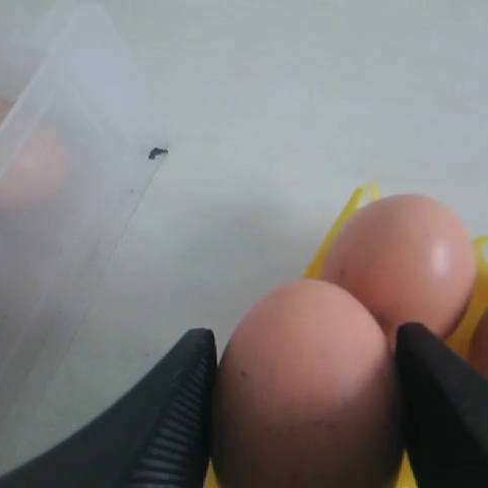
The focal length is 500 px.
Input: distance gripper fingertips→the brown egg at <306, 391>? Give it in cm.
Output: 2.9 centimetres
